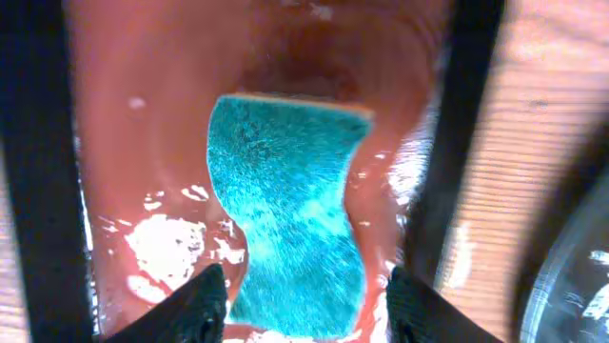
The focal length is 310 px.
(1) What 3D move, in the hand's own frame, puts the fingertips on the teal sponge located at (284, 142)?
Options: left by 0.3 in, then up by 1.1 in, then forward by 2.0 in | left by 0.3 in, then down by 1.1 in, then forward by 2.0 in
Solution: left by 0.3 in, then up by 1.1 in, then forward by 2.0 in
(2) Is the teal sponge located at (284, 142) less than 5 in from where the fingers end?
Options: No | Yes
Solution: Yes
